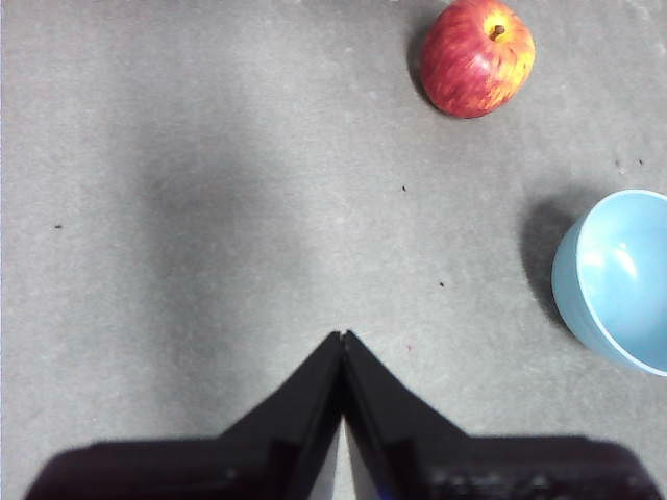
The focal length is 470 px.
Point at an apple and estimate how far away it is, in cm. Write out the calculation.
Position in the image: (477, 51)
Endpoints: (437, 21), (512, 96)
Apparent size = sqrt((512 - 437)**2 + (96 - 21)**2) = 106 px
Actual size ~ 7.2 cm
Distance = focal length * actual size / apparent size = 470 * 7.2 / 106 = 31.9 cm
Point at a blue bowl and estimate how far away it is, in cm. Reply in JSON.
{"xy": [610, 263], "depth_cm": 35.8}
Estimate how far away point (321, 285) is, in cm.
29.9
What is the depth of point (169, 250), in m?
0.28
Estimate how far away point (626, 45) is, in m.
0.42
